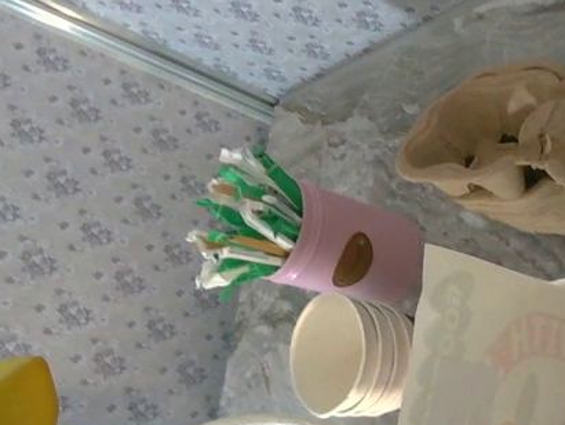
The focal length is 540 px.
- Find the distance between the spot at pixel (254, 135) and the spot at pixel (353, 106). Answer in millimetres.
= 279
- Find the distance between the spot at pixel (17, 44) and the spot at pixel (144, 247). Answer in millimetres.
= 345
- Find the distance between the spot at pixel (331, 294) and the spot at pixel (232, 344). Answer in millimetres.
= 454
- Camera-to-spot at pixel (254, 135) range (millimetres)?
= 981
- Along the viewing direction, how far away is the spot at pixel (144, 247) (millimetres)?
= 842
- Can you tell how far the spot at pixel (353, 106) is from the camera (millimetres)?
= 746
